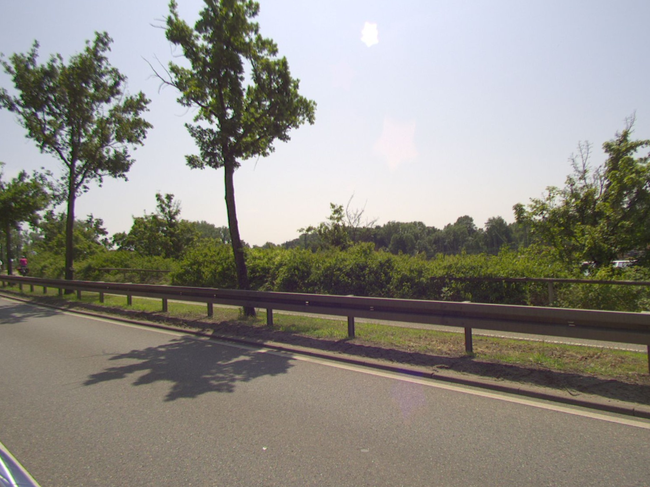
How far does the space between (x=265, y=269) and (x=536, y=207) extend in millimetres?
8387

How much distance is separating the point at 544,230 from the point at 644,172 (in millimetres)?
2357

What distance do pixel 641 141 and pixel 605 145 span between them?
30.8 inches

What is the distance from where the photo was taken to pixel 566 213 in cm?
1012

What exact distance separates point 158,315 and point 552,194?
991 cm

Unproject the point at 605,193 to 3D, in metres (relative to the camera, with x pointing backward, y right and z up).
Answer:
(-10.64, 7.07, 1.22)

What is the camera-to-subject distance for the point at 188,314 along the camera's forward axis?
11.0 m

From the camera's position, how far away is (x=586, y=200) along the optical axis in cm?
1014

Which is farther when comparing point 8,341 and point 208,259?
point 208,259

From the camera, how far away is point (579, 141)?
11.0m

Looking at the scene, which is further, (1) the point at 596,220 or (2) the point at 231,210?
(1) the point at 596,220

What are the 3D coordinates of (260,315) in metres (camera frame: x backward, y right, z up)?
(-10.23, -1.48, -1.63)

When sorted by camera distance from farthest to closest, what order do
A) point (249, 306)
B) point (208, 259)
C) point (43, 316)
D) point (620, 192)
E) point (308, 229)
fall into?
point (308, 229) > point (208, 259) > point (43, 316) > point (620, 192) > point (249, 306)

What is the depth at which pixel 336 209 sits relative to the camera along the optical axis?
20199 millimetres

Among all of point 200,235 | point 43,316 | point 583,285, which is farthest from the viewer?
point 200,235

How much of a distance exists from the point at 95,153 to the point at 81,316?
8.63 meters

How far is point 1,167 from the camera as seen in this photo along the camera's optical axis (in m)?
34.0

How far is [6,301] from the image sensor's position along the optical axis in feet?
59.6

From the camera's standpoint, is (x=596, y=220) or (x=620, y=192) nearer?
(x=620, y=192)

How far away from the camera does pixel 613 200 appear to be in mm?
10160

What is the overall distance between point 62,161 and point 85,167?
3.61 ft

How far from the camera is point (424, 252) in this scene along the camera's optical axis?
12085mm

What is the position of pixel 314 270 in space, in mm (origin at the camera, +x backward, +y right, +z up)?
(-13208, -294, -801)
